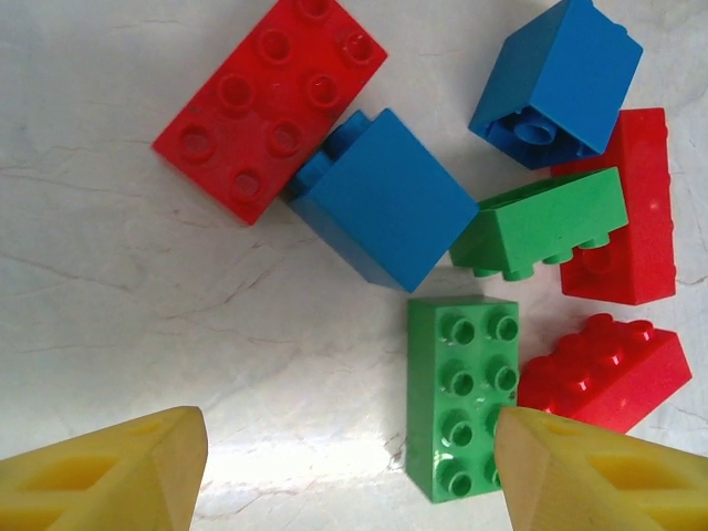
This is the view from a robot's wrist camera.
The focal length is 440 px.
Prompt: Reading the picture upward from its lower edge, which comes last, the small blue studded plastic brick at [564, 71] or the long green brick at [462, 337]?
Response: the small blue studded plastic brick

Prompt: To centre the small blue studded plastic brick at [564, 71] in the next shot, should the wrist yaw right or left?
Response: right

